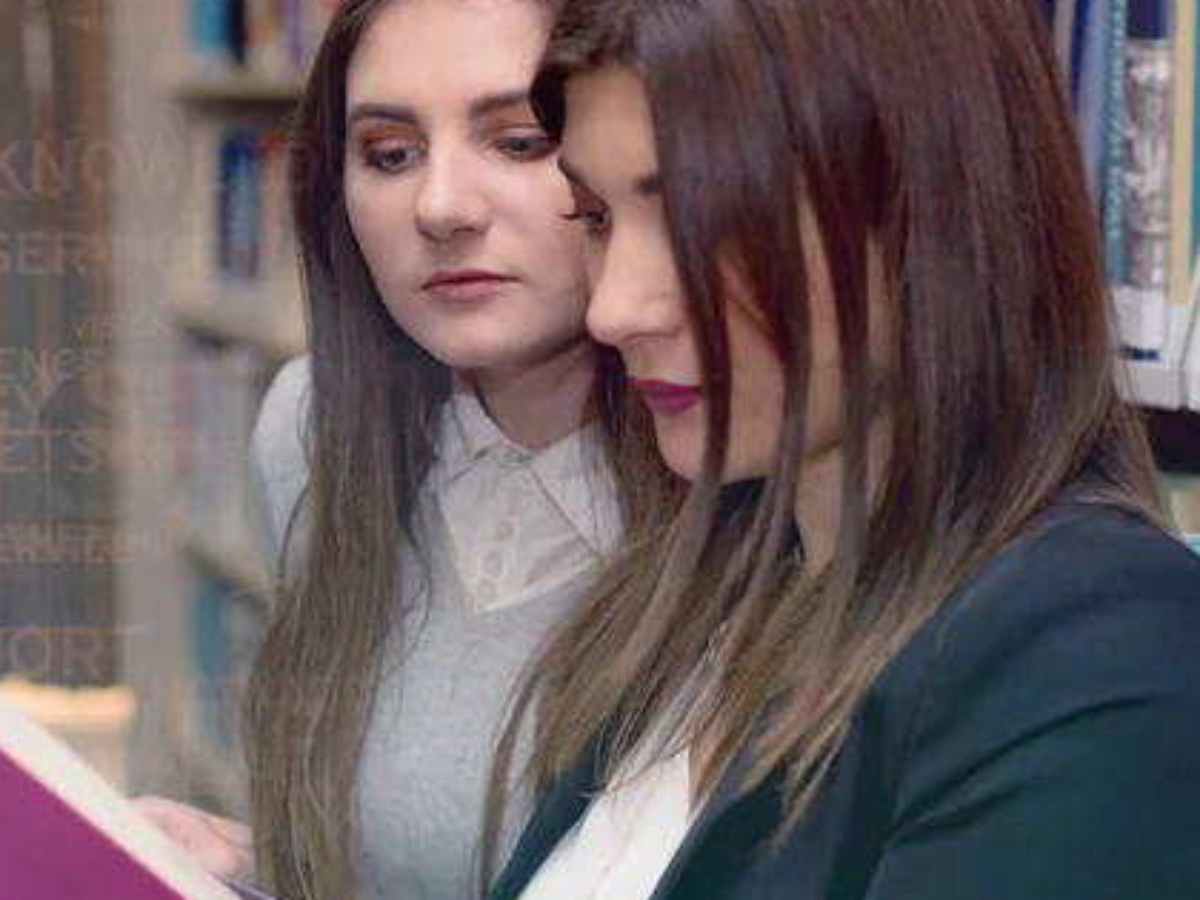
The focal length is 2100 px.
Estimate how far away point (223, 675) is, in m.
2.23
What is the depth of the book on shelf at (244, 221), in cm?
228.3
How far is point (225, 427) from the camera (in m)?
2.29
